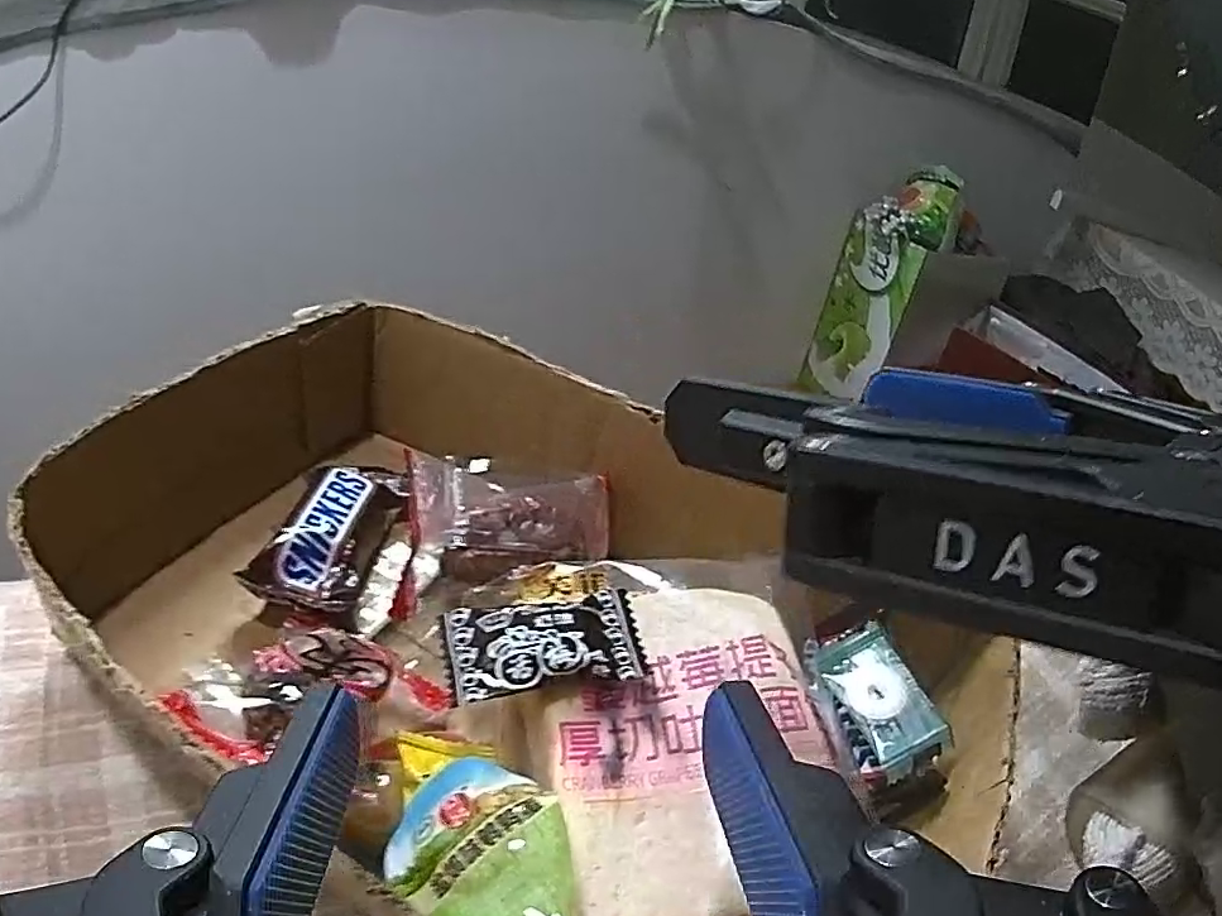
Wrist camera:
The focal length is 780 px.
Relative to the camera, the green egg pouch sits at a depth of 0.15m.
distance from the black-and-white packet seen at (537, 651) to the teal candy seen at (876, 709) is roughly 0.10m
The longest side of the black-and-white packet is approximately 0.05m.
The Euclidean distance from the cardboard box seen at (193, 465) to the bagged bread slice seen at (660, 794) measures 0.18m.
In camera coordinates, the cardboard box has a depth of 0.25m.
